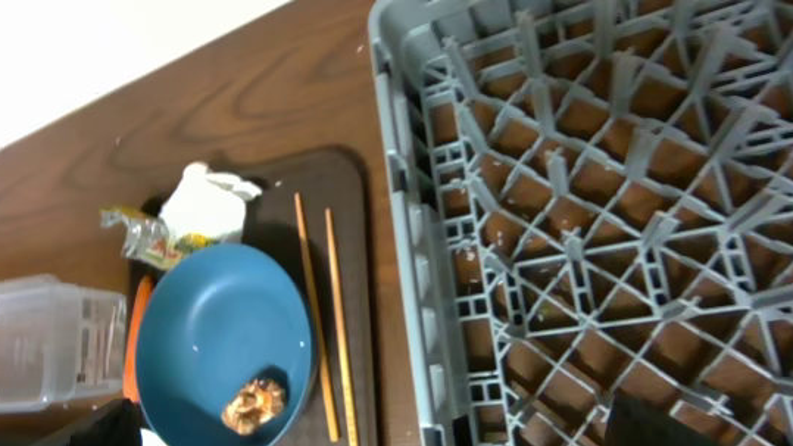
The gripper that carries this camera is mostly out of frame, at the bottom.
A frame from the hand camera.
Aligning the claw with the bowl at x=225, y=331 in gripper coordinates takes 158 mm left and 199 mm down.
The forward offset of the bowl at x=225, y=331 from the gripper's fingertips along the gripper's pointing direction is 345 mm.
